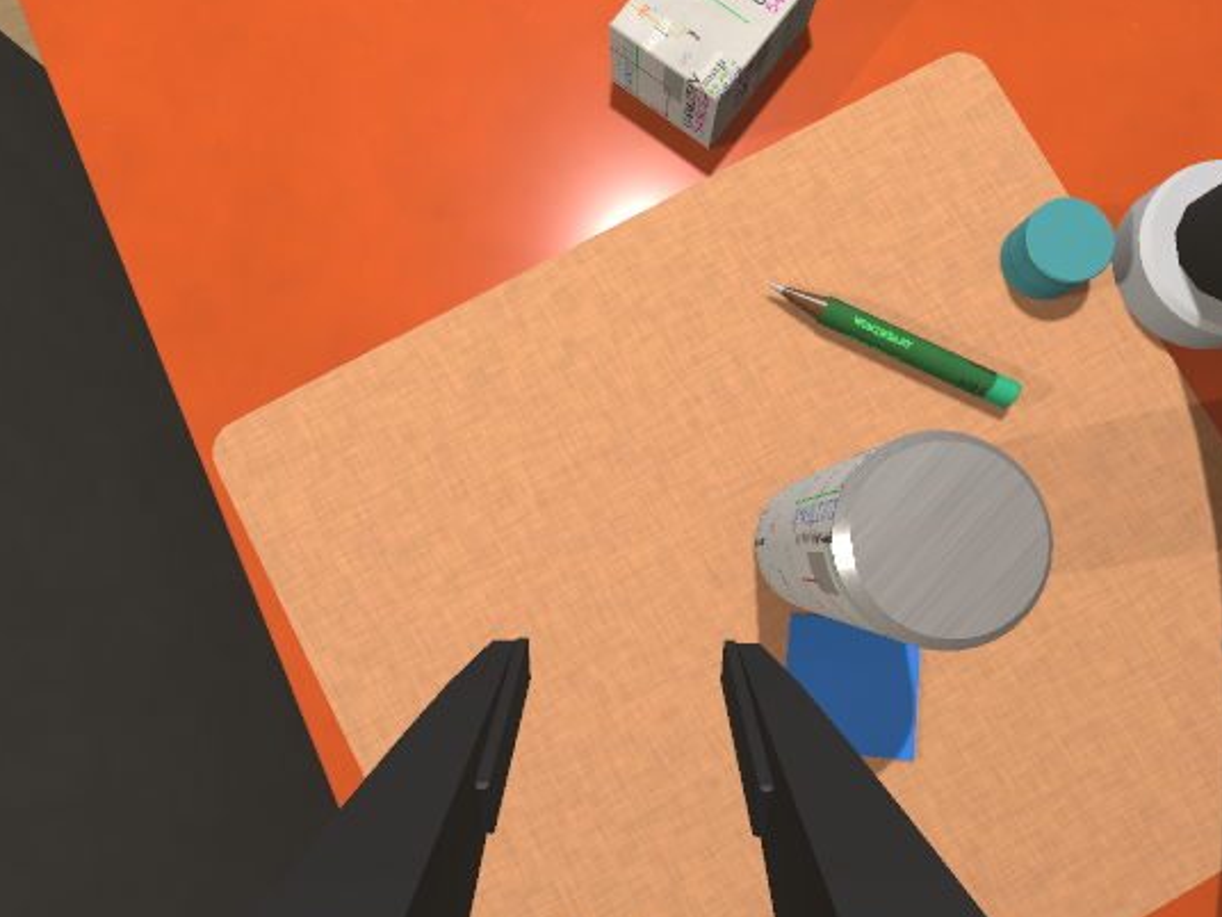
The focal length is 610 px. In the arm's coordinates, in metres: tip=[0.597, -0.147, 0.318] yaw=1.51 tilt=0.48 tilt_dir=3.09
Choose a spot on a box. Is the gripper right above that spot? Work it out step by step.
Box: at (712, 30)
Where the gripper would land: (630, 580)
Error right in the image ≈ 0.036 m
Error up in the image ≈ 0.259 m
Image right, in the arm's axes = (cos(yaw), sin(yaw)) = (cos(1.51), sin(1.51)) = (0.061, 0.998)
Image up, in the arm's axes = (-sin(yaw), cos(yaw)) = (-0.998, 0.061)
Move = error right × image right + error up × image up = 0.036 × (0.061, 0.998) + 0.259 × (-0.998, 0.061) = (-0.256, 0.052) m
Goal = tip + move = (0.597, -0.147) + (-0.256, 0.052) = (0.341, -0.095) m
Distance to move = √((-0.256)² + 0.052²) = 0.261 m
Lined up (within 0.02 m)? 0.261 ≥ 0.02, so no
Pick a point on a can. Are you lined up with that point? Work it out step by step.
Can: at (913, 541)
Where the gripper would land: (630, 580)
Error right in the image ≈ 0.083 m
Error up in the image ≈ 0.018 m
Image right, in the arm's axes = (cos(yaw), sin(yaw)) = (cos(1.51), sin(1.51)) = (0.061, 0.998)
Image up, in the arm's axes = (-sin(yaw), cos(yaw)) = (-0.998, 0.061)
Move = error right × image right + error up × image up = 0.083 × (0.061, 0.998) + 0.018 × (-0.998, 0.061) = (-0.013, 0.084) m
Goal = tip + move = (0.597, -0.147) + (-0.013, 0.084) = (0.584, -0.063) m
Distance to move = √((-0.013)² + 0.084²) = 0.085 m
Lined up (within 0.02 m)? 0.085 ≥ 0.02, so no
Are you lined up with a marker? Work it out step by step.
Marker: at (906, 347)
Where the gripper would land: (630, 580)
Error right in the image ≈ 0.133 m
Error up in the image ≈ 0.113 m
Image right, in the arm's axes = (cos(yaw), sin(yaw)) = (cos(1.51), sin(1.51)) = (0.061, 0.998)
Image up, in the arm's axes = (-sin(yaw), cos(yaw)) = (-0.998, 0.061)
Move = error right × image right + error up × image up = 0.133 × (0.061, 0.998) + 0.113 × (-0.998, 0.061) = (-0.105, 0.140) m
Goal = tip + move = (0.597, -0.147) + (-0.105, 0.140) = (0.492, -0.007) m
Distance to move = √((-0.105)² + 0.140²) = 0.175 m
Lined up (within 0.02 m)? 0.175 ≥ 0.02, so no
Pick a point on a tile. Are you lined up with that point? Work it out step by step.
Tile: at (858, 683)
Where the gripper would land: (630, 580)
Error right in the image ≈ 0.110 m
Error up in the image ≈ -0.047 m
Image right, in the arm's axes = (cos(yaw), sin(yaw)) = (cos(1.51), sin(1.51)) = (0.061, 0.998)
Image up, in the arm's axes = (-sin(yaw), cos(yaw)) = (-0.998, 0.061)
Move = error right × image right + error up × image up = 0.110 × (0.061, 0.998) + (-0.047) × (-0.998, 0.061) = (0.054, 0.107) m
Goal = tip + move = (0.597, -0.147) + (0.054, 0.107) = (0.651, -0.040) m
Distance to move = √(0.054² + 0.107²) = 0.120 m
Lined up (within 0.02 m)? 0.120 ≥ 0.02, so no
